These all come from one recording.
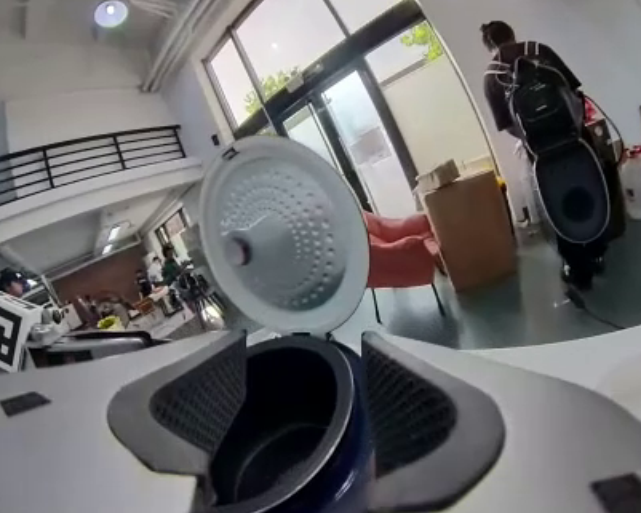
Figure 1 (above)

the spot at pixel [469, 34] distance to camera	1.6m
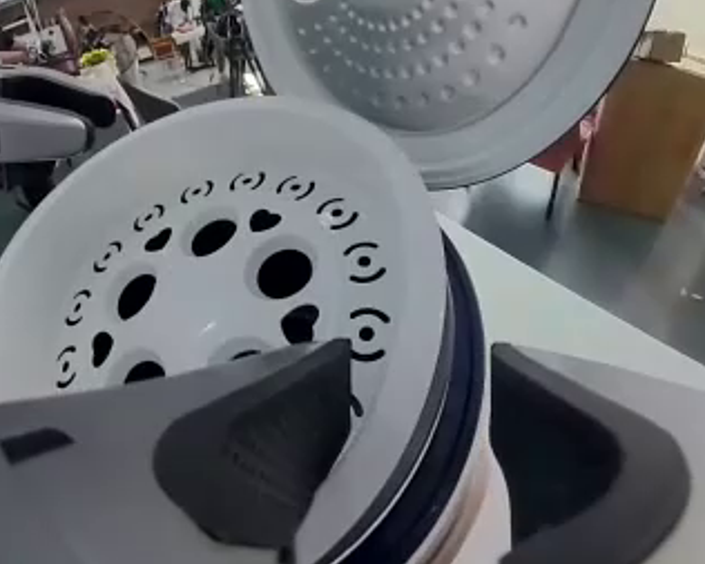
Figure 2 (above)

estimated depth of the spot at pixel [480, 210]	1.6m
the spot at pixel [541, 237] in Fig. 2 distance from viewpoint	1.4m
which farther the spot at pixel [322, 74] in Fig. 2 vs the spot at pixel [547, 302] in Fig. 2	the spot at pixel [547, 302] in Fig. 2
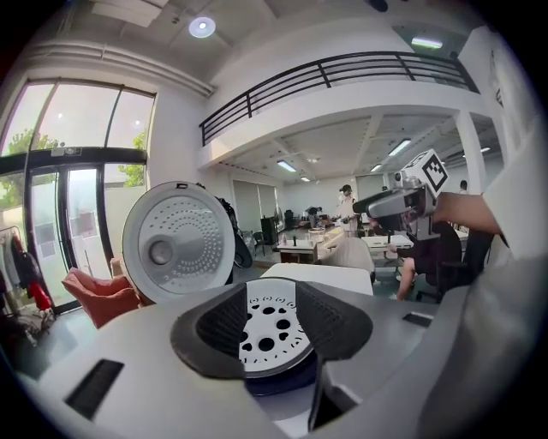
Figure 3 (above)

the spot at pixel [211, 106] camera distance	2.7m
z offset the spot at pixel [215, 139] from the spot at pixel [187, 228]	2.2m
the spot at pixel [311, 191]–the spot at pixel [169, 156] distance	4.9m
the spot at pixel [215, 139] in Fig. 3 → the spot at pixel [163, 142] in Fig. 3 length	1.1m
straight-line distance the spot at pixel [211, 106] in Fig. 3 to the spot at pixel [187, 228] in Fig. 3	4.2m
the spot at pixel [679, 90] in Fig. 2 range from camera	0.8m
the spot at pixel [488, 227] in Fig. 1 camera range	1.5m
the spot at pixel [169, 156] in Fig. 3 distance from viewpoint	2.2m
